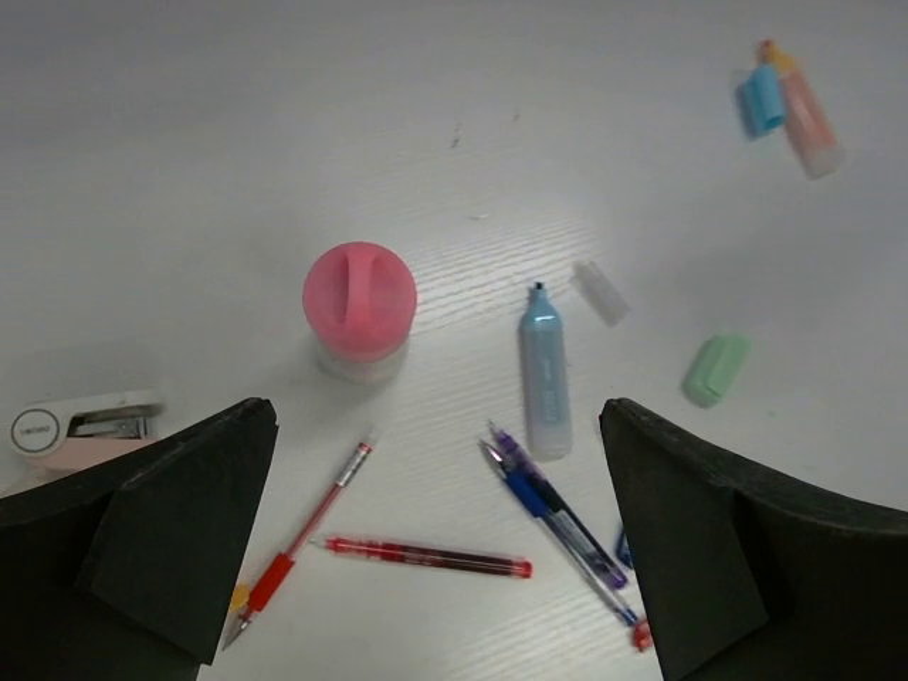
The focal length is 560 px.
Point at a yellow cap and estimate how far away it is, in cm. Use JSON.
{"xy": [771, 56], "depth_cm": 38.6}
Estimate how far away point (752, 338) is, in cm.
35.9
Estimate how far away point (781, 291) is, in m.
0.368
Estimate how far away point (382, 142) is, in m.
0.336
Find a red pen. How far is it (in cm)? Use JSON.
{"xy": [270, 582], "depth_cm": 28.5}
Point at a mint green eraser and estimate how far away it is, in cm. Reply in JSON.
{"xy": [717, 365], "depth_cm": 33.5}
